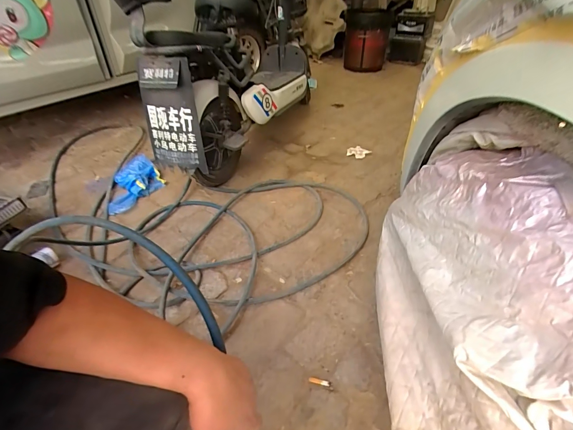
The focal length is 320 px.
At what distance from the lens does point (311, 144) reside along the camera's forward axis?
175.7 centimetres

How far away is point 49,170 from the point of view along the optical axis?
143.8 cm

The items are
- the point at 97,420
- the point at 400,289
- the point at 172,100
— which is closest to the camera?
the point at 97,420

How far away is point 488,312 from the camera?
0.416 m

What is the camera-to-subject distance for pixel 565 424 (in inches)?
13.10

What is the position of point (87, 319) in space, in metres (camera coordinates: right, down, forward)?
(-0.224, 0.118, 0.363)

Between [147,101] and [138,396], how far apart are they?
0.950m

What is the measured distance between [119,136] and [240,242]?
1.058 m

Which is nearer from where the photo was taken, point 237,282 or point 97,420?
point 97,420

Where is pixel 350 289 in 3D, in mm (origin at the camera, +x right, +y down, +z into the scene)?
(196, 227, 973)

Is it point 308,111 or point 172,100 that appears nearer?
point 172,100

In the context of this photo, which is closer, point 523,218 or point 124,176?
point 523,218

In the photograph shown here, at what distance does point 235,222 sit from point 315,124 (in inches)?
34.28

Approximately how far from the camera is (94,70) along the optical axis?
1.495 m

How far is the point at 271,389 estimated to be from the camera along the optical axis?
0.740 meters

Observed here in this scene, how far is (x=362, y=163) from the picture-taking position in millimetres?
1542

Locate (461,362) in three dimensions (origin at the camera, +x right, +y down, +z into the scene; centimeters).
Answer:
(22.0, 18.5, 40.1)

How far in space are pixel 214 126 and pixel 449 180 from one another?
959 mm

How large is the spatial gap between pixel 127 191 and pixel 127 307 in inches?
41.07

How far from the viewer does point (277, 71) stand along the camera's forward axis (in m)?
1.872

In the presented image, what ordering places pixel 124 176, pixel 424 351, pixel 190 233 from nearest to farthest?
pixel 424 351 < pixel 190 233 < pixel 124 176

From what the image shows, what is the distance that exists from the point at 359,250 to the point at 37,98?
1397 mm

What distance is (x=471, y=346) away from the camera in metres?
0.395
